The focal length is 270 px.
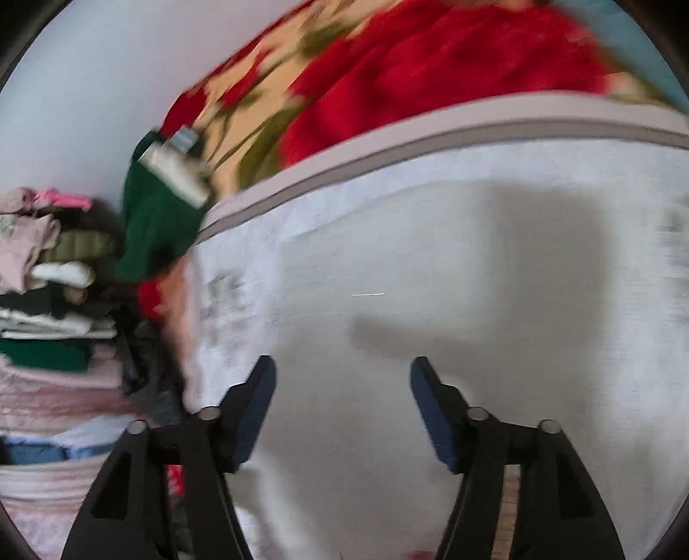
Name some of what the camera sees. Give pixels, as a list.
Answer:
- green garment (159, 215)

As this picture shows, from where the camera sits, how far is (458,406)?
0.250 feet

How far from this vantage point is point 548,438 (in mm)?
50

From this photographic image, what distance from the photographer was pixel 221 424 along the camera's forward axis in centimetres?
6.7

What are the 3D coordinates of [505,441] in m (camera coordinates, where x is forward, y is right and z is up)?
(0.054, 0.044, -0.041)

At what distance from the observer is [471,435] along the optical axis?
64 mm

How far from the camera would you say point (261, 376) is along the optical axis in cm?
9.7

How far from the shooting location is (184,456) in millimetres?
48

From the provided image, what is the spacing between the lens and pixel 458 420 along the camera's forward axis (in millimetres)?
68

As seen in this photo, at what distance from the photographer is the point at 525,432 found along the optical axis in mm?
58
